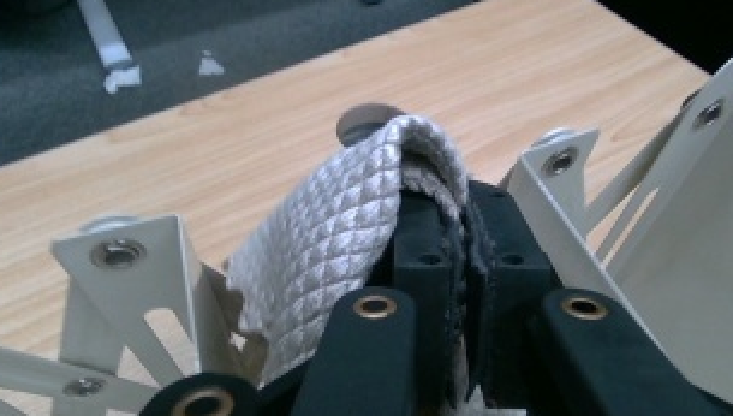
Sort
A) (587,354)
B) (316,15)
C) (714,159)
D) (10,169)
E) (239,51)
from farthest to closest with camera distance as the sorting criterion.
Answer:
(316,15) → (239,51) → (10,169) → (714,159) → (587,354)

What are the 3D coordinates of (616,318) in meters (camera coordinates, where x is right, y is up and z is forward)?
(0.033, -0.015, 0.067)

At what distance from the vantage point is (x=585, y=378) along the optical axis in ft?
0.188

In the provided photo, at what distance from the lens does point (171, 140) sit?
0.331 meters

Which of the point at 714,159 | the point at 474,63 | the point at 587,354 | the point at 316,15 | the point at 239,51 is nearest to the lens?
the point at 587,354

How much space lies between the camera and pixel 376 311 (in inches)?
2.87

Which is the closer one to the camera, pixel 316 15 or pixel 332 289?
pixel 332 289

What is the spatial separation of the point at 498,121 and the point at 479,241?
0.897 ft

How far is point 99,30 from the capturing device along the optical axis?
138.5 cm

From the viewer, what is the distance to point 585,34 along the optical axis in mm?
406

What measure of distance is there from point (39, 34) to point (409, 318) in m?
1.676

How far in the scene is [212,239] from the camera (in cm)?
28.7

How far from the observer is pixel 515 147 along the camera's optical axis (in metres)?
0.330

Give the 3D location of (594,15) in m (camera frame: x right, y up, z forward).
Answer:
(0.192, 0.162, 0.422)

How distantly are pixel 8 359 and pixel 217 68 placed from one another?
131.0 centimetres

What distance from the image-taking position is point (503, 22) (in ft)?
1.357

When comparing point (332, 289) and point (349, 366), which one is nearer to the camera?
point (349, 366)

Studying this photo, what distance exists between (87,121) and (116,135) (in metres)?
1.019

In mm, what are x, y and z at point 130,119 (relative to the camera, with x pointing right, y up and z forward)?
(-542, 206, 1225)

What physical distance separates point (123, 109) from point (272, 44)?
411mm

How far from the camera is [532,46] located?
395 millimetres

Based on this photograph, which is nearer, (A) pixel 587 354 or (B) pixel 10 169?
(A) pixel 587 354

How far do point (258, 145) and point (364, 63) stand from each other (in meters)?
0.106
